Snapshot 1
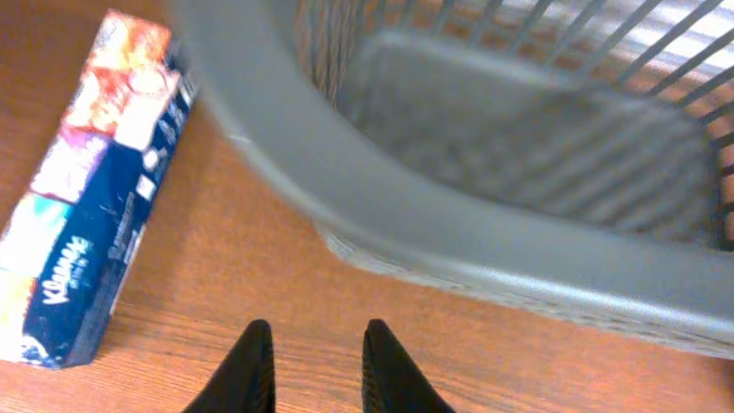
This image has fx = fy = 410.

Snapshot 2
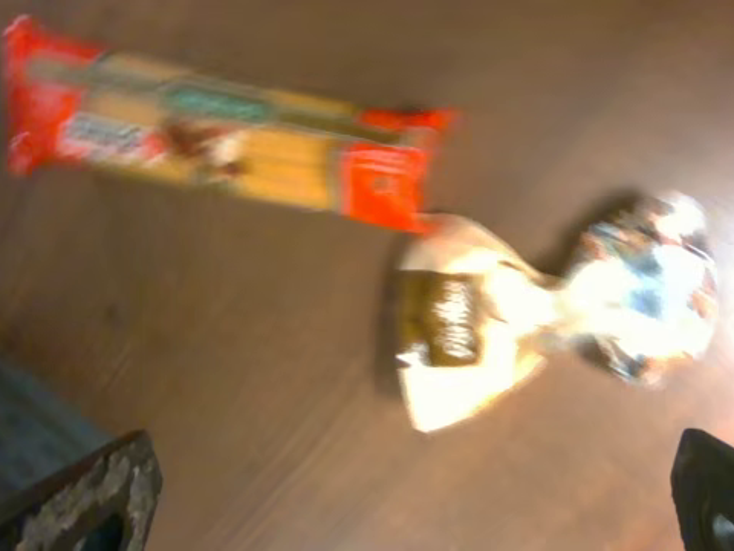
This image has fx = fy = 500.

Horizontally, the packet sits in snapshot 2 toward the left.
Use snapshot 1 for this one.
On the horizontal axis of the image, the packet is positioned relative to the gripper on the left.
